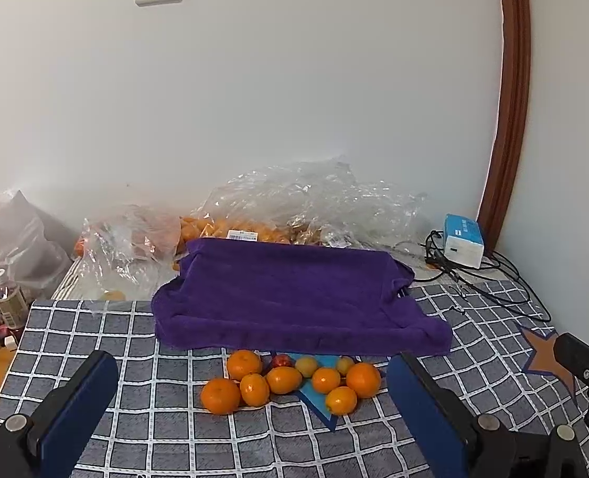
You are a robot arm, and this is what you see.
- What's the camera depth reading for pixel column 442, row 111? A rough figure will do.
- Approx. 0.64 m.
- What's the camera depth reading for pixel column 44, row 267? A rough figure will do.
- Approx. 0.52 m.
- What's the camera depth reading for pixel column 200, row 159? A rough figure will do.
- Approx. 0.61 m.
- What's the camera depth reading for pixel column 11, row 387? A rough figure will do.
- Approx. 0.24 m.
